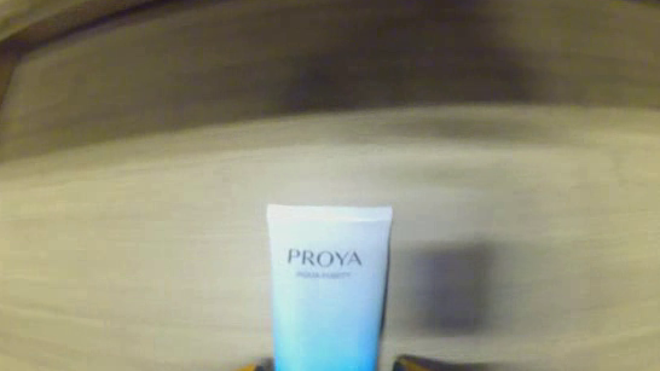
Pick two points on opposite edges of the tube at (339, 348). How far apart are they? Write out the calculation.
True span ≈ 3.9 cm
Edge pixels: (274, 347), (377, 349)
Span in the image = √((377 − 274)² + (349 − 347)²) = 103 px
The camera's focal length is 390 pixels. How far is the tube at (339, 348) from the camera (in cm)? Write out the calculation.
Depth = focal length × true span / span in the image = 390 × 3.9 / 103 = 14.8 cm
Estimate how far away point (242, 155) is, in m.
0.168
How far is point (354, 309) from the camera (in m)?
0.138
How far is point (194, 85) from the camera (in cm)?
17.8
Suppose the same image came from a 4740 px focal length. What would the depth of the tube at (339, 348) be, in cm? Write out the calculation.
Depth = focal length × true span / span in the image = 4740 × 3.9 / 103 = 179.5 cm
